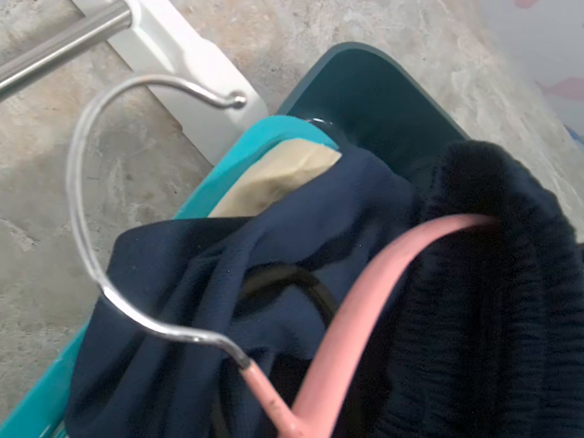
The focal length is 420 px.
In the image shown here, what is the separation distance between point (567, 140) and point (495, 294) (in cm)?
50.2

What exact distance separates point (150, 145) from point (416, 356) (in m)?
0.202

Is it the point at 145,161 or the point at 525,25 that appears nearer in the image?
the point at 145,161

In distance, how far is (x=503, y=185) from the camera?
0.598 ft

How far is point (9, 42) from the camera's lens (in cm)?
24.7

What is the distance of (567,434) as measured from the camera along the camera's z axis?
0.139m

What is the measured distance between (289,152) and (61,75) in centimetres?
17.8

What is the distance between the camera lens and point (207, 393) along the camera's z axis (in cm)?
11.9

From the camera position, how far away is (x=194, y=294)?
0.131m

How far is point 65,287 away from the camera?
0.709 ft

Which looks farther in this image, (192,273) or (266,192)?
(266,192)

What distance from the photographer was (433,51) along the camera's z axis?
20.53 inches

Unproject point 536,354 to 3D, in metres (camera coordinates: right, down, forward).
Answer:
(0.070, 0.040, 0.152)

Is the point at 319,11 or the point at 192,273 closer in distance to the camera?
the point at 192,273

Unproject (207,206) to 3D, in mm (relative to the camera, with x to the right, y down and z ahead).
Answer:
(-35, -4, 168)

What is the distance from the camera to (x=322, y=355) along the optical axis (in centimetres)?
11.4

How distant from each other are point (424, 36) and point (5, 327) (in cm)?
48.9
